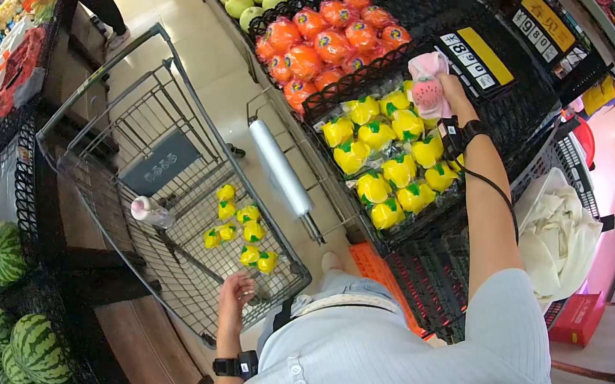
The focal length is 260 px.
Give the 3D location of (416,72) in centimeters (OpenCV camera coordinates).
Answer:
(23.0, -24.6, 47.3)

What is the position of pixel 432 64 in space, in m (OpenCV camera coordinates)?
(0.261, -0.259, 0.448)

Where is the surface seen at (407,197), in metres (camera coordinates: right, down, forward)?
(0.210, 0.013, 0.527)

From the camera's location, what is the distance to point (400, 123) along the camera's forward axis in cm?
54.2

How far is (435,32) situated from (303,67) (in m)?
0.378

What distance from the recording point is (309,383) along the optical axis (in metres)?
0.203

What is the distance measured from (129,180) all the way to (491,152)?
3.140ft

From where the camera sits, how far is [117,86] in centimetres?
191.1

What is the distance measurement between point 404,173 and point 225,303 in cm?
44.0

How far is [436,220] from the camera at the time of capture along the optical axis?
0.534 meters

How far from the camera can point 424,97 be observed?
0.460 m

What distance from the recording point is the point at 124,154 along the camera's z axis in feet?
2.196

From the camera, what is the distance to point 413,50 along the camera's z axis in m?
0.538

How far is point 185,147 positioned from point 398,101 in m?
0.675

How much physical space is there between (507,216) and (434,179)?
270 millimetres

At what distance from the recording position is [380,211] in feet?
1.706

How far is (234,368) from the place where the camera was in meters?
0.387
